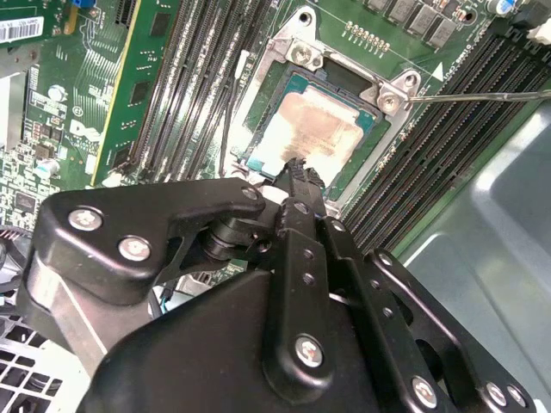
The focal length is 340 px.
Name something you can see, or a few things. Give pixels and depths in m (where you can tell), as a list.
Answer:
- thin wire lever [482, 95]
- cpu [314, 129]: 0.164 m

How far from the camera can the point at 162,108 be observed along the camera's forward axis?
0.165 m

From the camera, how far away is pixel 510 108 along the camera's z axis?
0.527 feet

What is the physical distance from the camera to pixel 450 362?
0.091m

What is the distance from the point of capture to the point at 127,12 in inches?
5.44

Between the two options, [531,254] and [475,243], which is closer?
[531,254]

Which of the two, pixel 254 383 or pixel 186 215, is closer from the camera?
pixel 254 383

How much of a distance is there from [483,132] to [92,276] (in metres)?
0.183

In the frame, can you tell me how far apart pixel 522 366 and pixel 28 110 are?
247 millimetres

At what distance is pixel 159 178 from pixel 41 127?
0.065 meters

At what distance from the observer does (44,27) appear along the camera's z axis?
0.126 metres

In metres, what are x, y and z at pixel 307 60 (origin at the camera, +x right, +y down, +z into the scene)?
(0.015, -0.064, 0.151)

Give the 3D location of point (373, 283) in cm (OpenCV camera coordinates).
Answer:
(2.8, 2.2, 9.6)

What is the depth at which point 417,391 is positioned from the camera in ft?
0.212

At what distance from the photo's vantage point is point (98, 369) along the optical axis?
5.2 cm

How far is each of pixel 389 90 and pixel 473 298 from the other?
0.104 meters

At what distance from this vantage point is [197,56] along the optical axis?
0.153 meters
